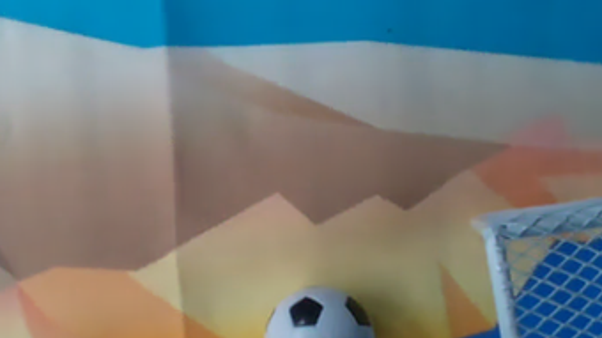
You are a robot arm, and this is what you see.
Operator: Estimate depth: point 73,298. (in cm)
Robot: 28.3 cm
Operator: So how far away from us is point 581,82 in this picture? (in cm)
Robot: 26.4 cm
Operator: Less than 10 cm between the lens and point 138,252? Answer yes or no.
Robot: no
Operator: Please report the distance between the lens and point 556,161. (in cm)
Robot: 26.4 cm
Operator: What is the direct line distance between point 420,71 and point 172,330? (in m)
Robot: 0.123 m
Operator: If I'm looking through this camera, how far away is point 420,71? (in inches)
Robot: 10.7 in
